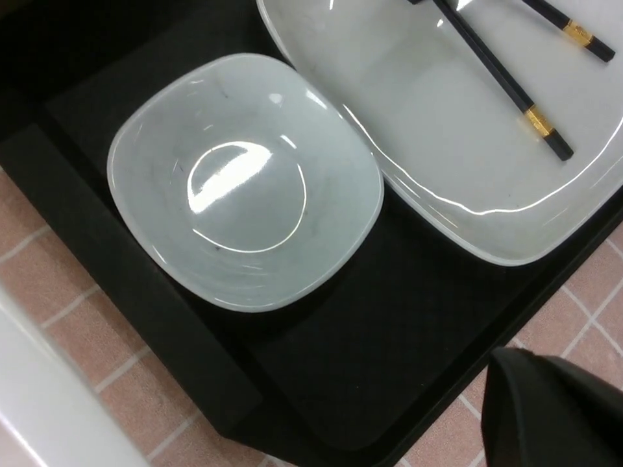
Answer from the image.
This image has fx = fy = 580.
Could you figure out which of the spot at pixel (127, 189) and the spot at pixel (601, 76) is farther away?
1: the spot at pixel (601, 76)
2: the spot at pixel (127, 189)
1
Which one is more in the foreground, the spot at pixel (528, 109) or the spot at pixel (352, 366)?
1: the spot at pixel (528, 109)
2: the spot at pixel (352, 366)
2
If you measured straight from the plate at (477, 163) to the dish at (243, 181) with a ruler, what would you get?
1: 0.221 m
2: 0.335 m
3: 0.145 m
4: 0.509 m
3
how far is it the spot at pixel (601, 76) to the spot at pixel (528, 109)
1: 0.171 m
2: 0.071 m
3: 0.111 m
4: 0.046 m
2
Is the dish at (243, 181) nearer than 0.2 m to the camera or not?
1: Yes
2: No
2
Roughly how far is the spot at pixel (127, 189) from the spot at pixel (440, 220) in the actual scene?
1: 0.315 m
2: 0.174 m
2
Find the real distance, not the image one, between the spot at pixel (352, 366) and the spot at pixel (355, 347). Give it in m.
0.010 m
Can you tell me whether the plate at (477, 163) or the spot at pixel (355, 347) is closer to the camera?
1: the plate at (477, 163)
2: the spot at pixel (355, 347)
2
